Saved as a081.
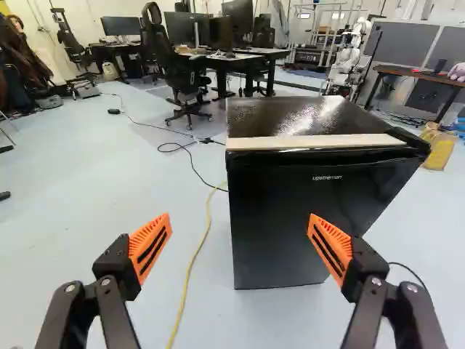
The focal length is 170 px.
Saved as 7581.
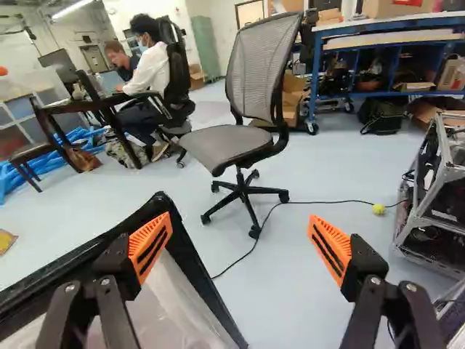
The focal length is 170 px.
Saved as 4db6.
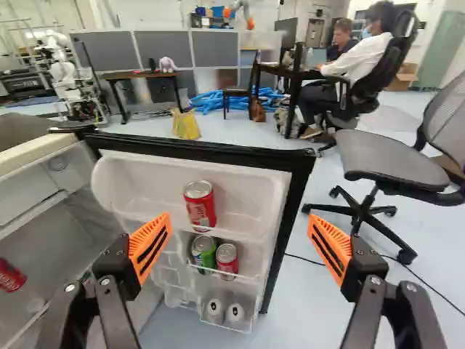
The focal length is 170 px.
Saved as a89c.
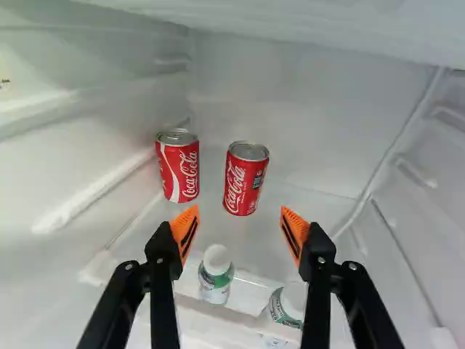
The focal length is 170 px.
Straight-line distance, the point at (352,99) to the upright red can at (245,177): 209 mm.
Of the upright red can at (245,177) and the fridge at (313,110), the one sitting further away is the fridge.
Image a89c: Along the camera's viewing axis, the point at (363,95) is 259 mm out.
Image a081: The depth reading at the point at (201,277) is 899 mm.
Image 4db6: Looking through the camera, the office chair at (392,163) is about 755 mm away.
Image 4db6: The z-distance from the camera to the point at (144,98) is 2970 mm.
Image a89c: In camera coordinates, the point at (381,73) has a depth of 241 mm.
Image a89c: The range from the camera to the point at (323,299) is 95 mm.
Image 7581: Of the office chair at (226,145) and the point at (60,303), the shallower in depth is the point at (60,303).
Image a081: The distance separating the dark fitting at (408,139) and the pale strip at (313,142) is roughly 229 mm.
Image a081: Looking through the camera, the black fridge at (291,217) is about 499 mm away.
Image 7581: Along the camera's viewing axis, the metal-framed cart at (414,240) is 802 mm out.
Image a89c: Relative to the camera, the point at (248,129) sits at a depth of 324 mm.
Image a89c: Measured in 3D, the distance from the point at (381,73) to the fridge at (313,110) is 99 mm.
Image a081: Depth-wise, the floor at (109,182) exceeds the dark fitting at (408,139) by 1050 mm.
